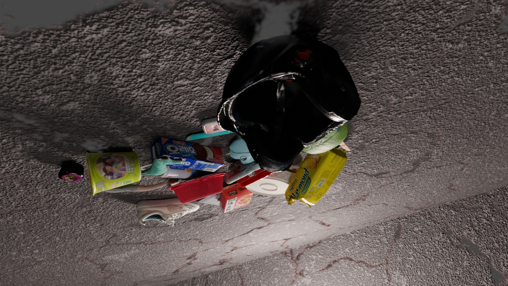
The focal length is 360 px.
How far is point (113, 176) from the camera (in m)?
0.894
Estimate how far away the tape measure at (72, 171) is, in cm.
96.8
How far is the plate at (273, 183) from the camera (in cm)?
126.7
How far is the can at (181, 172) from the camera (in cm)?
105.2
